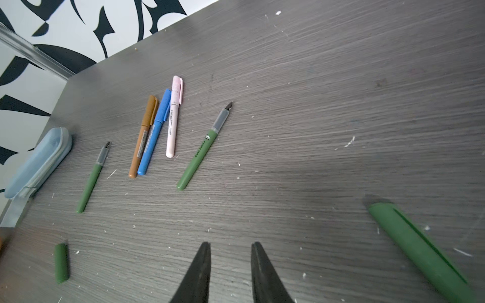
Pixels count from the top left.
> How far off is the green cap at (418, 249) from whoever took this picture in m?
0.106 m.
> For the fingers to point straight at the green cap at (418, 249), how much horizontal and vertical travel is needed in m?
0.115 m right and 0.010 m down.
